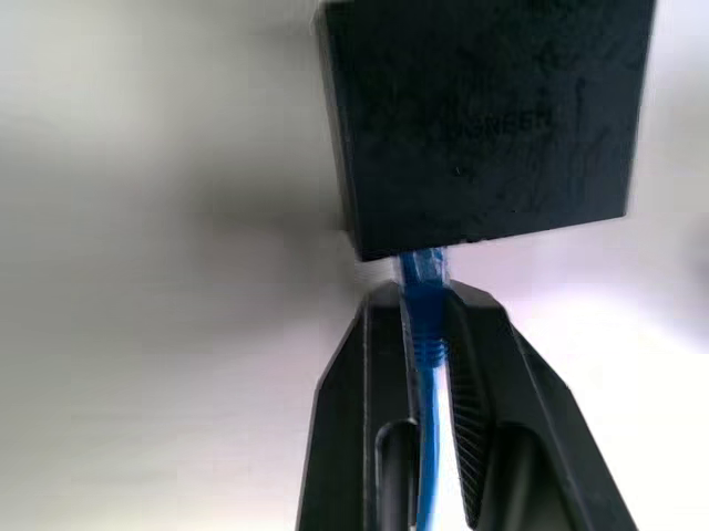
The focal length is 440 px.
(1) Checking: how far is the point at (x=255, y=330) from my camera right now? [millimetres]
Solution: It's 100 millimetres away.
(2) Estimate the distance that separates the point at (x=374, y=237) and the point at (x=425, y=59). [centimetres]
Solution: Straight line: 2.8 centimetres.
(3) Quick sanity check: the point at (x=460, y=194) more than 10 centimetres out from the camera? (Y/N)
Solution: N
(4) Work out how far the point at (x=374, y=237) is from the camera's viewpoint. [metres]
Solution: Its depth is about 0.072 metres.
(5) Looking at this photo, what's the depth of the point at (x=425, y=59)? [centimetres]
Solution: Approximately 6.3 centimetres.
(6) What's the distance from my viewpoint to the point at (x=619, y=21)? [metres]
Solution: 0.065 metres or so.
